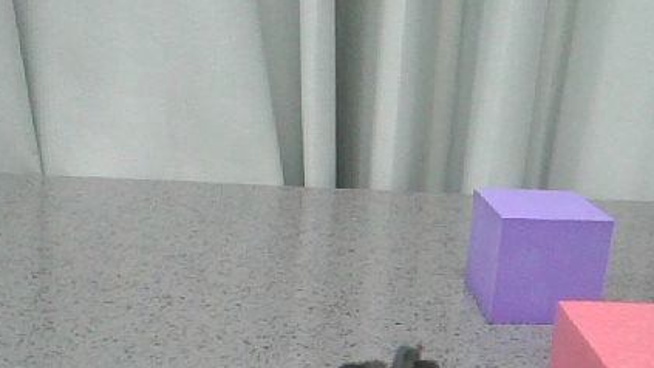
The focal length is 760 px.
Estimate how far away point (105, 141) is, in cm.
62.3
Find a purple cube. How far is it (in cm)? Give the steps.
Location: (541, 243)
Endpoints: (469, 254), (608, 259)
Size in pixels = √((608 − 469)² + (259 − 254)²) = 139 px
Actual size ≈ 7.8 cm
Depth = focal length × actual size / size in pixels = 760 × 7.8 / 139 = 42.6 cm
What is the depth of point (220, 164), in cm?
63.4
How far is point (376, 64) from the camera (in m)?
0.629
